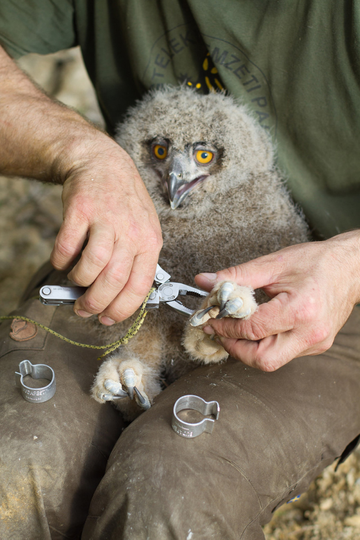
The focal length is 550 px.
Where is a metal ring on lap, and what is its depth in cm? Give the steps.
Location: (196, 406)
Edge pixels: (172, 427), (218, 404)
Span in pixels = sqrt((218 - 172)**2 + (427 - 404)**2) = 51 px
Actual span ~ 4.2 cm
Distance = focal length * actual span / span in pixels = 550 * 4.2 / 51 = 45.3 cm
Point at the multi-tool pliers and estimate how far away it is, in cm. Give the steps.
Location: (153, 302)
Edge pixels: (41, 295), (206, 292)
Span in pixels = sqrt((206 - 41)**2 + (295 - 292)**2) = 165 px
Actual span ~ 14.4 cm
Distance = focal length * actual span / span in pixels = 550 * 14.4 / 165 = 48.0 cm
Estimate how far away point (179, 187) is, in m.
0.545
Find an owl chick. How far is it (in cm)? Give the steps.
Location: (197, 229)
Edge pixels: (135, 415), (226, 97)
Span in pixels = sqrt((226 - 135)**2 + (415 - 97)**2) = 331 px
Actual span ~ 33.7 cm
Distance = focal length * actual span / span in pixels = 550 * 33.7 / 331 = 56.0 cm
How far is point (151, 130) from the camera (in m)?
0.570
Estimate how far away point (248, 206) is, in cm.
55.8
